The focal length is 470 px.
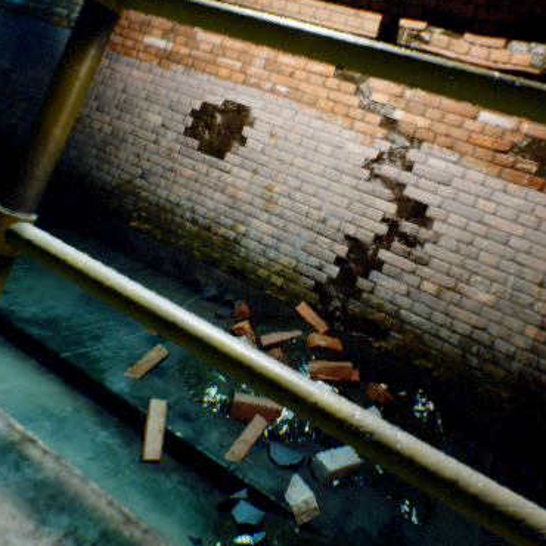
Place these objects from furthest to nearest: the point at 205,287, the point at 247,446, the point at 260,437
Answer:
the point at 205,287, the point at 260,437, the point at 247,446

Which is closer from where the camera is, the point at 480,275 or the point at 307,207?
the point at 480,275

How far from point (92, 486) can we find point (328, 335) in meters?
3.15

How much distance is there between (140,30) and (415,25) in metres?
2.86

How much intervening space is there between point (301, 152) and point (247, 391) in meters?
2.03

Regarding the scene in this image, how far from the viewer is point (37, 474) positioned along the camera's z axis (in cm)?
74

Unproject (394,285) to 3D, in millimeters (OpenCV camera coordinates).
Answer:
(970, 85, 3705)

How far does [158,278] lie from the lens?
4303mm

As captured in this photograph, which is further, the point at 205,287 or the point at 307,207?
the point at 205,287

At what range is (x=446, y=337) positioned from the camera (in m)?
3.56

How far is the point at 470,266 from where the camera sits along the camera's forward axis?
3485 mm

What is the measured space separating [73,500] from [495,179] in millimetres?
3471

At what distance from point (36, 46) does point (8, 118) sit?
0.89 m

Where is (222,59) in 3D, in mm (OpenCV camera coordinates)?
(-486, -2058, 4350)

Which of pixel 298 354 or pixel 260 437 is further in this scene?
pixel 298 354

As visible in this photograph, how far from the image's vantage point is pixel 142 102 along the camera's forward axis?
15.5 ft

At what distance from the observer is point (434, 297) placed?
3593 mm

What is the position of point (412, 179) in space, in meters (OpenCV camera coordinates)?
(1.12, -0.76, 3.64)

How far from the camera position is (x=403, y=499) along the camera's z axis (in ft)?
9.14

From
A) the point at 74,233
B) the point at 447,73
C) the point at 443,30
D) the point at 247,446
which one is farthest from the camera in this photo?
the point at 74,233

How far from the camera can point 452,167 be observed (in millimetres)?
3520

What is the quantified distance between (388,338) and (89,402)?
209cm

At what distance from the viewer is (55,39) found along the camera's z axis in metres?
5.25
